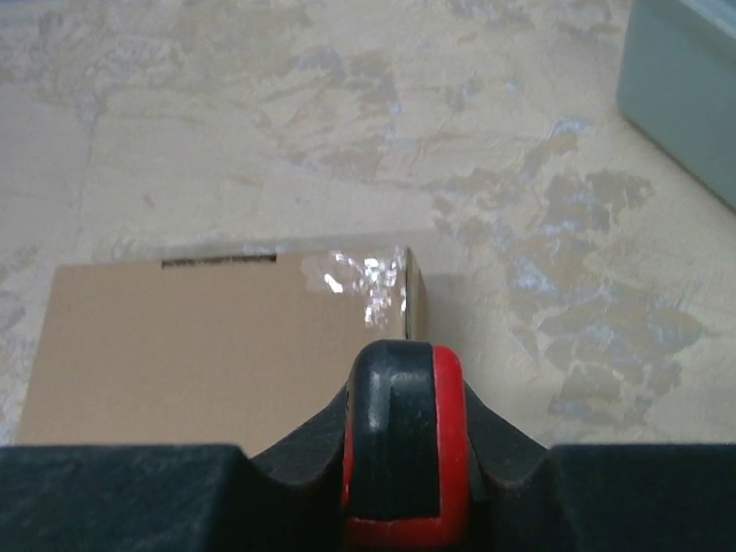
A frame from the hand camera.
[request] Distance of point [238, 128] from the lens? A rough figure will do.
[reply] ~14 in.
[request] Distance of point [721, 24] from the lens? A rough figure will do.
[reply] ~7 in.
[request] Distance of point [449, 130] from the lens? A rough figure will do.
[reply] ~12 in.
[request] Distance of point [490, 61] from the lens? A rough figure will do.
[reply] ~13 in.
[request] Distance of point [174, 431] from the lens? A rough figure will do.
[reply] ~9 in.
[request] Distance of point [76, 294] from the lens? A rough figure will do.
[reply] ~10 in.
[request] Estimate how far from the lens point [346, 294] is. A rough figure will do.
[reply] ~9 in.
[request] Could you work out the distance between point [449, 130] and point [76, 294]? A rough figure will do.
[reply] ~9 in.
